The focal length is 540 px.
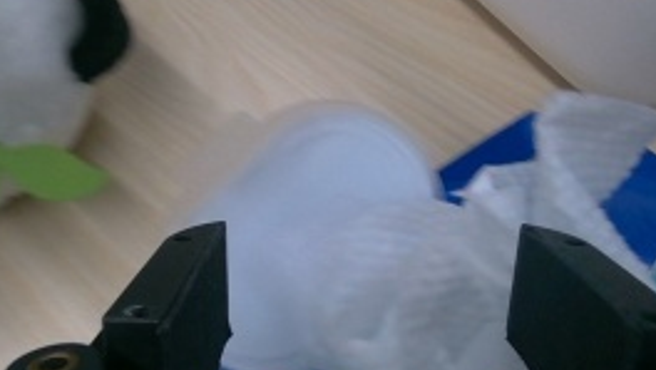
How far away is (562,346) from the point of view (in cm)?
8.3

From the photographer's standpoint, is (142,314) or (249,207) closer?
(142,314)

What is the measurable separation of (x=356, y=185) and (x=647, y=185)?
84 mm

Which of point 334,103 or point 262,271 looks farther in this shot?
point 334,103

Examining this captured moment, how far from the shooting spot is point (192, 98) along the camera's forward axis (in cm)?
23.3

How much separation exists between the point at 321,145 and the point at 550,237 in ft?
0.255

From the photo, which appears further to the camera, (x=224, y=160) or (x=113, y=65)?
(x=224, y=160)

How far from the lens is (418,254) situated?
11.8 cm

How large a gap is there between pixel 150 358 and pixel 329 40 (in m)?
0.206

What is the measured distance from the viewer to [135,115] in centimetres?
22.8

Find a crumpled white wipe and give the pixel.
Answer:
[413, 284]

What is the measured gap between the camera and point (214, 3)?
0.865 ft

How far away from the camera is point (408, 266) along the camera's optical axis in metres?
0.121

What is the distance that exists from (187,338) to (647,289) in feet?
0.217

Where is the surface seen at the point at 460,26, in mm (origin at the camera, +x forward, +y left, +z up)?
(261, -62, 74)

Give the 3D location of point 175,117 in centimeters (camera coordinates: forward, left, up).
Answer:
(22.8, 6.4, 2.8)

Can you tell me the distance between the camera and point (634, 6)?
19.4 cm

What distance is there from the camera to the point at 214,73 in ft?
0.792
